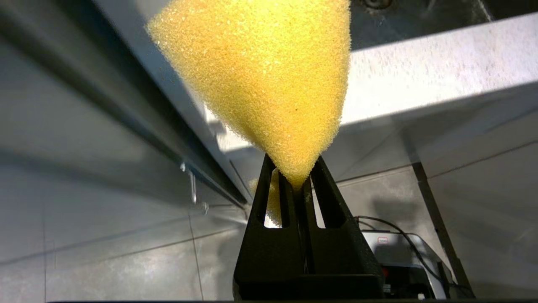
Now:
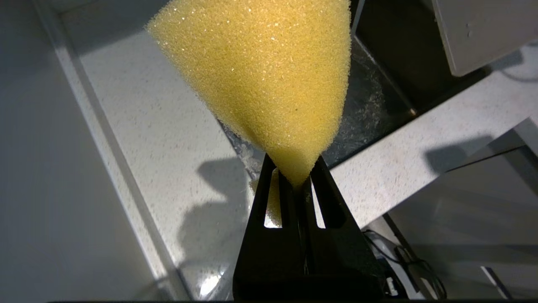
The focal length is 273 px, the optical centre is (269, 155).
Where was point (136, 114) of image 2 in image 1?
out of view
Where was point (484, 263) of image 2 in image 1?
out of view
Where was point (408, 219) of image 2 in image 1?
[464, 202]
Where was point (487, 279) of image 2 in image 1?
out of view
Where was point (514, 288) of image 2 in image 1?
out of view
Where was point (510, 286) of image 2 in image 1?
out of view
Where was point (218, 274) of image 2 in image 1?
hidden
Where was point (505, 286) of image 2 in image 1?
out of view
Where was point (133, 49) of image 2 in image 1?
out of view
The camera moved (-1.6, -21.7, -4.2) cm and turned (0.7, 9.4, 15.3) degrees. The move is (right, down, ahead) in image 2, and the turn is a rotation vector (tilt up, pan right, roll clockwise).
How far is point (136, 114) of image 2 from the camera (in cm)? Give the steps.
Same point in image 1: out of view, so can't triangulate
Depth by eye ≈ 44.4 cm
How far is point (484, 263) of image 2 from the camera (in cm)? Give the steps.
Same point in image 1: out of view, so can't triangulate
Depth by eye ≈ 77.4 cm
